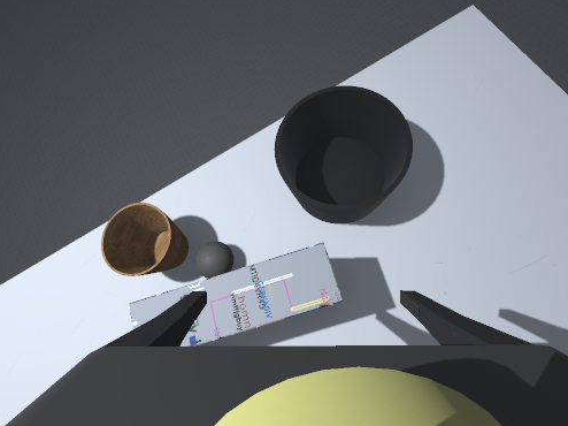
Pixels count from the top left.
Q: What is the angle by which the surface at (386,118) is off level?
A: 85°
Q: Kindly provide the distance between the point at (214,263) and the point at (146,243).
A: 9.8 centimetres
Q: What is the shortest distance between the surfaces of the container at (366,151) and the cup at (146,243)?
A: 11.4 centimetres
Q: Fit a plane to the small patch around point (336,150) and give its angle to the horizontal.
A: 0°
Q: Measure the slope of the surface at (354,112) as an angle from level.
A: 85°
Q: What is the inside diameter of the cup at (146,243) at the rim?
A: 6.6 centimetres
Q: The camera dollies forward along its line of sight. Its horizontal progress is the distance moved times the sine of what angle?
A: 17°
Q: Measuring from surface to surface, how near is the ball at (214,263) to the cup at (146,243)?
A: 1.6 centimetres
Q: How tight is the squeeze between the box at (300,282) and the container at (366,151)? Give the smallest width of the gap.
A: 3.1 centimetres
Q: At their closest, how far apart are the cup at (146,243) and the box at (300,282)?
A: 2.7 centimetres
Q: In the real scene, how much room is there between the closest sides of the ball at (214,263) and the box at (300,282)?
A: 1.0 centimetres
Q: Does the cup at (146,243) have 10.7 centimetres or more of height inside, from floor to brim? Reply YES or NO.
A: NO
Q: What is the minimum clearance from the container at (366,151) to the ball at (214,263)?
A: 8.6 centimetres
